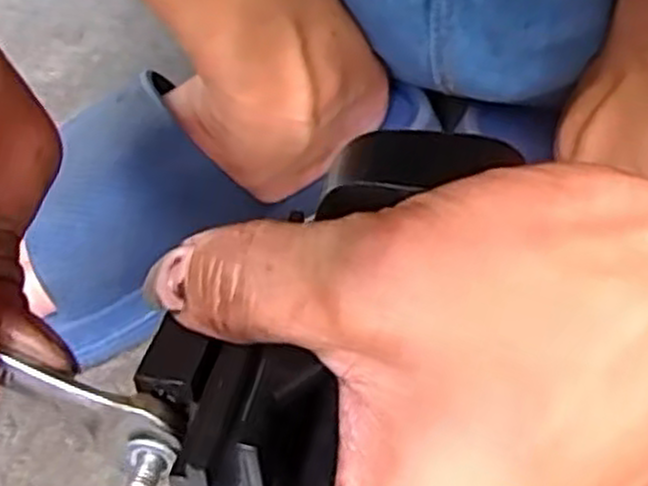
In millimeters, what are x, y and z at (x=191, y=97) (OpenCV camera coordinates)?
(-64, -70, 372)

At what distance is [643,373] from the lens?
0.136 m

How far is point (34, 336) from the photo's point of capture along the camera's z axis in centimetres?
16.2

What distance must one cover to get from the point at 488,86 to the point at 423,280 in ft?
0.755

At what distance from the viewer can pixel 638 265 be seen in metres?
0.135

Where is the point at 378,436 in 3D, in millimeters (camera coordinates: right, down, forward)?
(10, 35, 145)

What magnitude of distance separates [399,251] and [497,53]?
0.659 feet

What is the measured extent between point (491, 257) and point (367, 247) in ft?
0.069

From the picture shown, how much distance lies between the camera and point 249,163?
0.366m

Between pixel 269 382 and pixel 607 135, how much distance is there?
0.205 m

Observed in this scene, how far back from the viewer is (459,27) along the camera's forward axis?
316 mm

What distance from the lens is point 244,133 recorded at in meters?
0.355

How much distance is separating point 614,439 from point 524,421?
0.62 inches

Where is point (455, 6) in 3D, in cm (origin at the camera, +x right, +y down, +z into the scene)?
(5.2, -9.4, 31.0)

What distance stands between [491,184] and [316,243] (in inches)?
1.33

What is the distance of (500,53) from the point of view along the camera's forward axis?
310mm

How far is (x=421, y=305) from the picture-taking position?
0.430 ft

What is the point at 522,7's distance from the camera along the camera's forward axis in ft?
0.912
